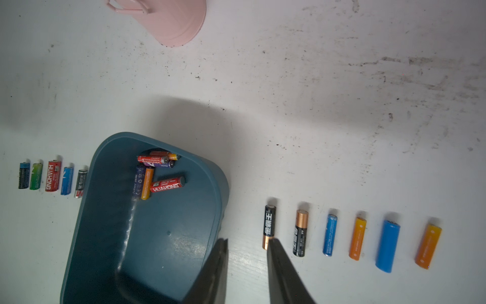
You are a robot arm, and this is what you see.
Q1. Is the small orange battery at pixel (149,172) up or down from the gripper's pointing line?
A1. down

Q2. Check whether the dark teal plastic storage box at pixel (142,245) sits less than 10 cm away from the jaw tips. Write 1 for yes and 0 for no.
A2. 0

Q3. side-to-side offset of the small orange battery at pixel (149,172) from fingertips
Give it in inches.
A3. left by 5.3 in

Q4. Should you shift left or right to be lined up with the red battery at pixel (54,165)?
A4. left

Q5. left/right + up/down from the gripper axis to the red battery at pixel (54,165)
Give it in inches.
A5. left by 12.5 in / down by 2.3 in

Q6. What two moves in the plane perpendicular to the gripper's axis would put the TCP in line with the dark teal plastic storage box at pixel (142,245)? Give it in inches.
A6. left by 5.9 in / down by 5.6 in

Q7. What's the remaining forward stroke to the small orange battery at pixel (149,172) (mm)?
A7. 142 mm

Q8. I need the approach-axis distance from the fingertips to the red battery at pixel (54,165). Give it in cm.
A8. 18.0 cm

